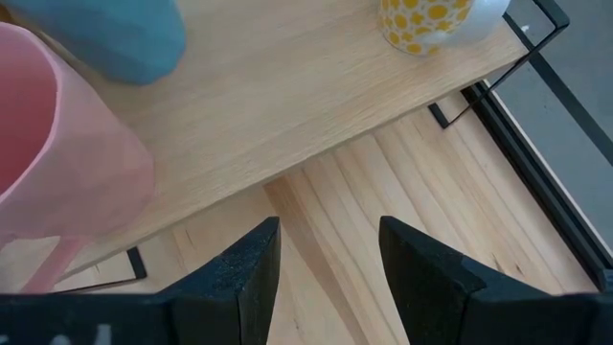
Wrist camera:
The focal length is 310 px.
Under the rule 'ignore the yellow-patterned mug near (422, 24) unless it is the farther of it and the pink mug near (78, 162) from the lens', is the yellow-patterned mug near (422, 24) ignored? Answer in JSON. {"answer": "no"}
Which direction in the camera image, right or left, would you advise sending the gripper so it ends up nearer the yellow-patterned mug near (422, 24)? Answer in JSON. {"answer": "right"}
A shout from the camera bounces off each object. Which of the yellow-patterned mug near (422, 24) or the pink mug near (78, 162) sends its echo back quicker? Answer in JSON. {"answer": "the pink mug"}
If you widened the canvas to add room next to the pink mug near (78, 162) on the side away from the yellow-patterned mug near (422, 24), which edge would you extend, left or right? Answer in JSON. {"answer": "left"}
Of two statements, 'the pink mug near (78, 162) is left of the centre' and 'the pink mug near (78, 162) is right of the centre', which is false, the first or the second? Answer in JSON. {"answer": "the second"}
